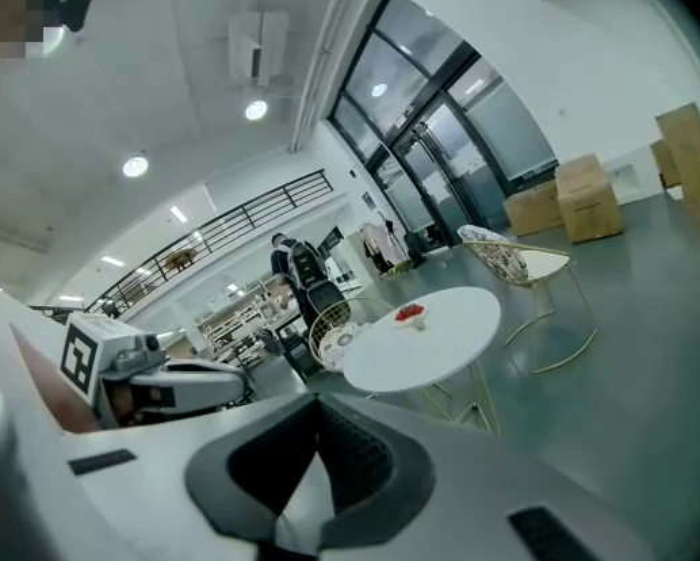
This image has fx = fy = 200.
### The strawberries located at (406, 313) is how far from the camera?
70.4 centimeters

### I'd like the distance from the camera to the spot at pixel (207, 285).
412.3 centimeters

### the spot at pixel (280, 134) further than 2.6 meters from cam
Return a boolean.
True

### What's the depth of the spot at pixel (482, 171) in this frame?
304.8 centimeters

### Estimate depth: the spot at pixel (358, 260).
564.4 centimeters

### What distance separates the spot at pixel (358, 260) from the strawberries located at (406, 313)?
498.4 centimeters

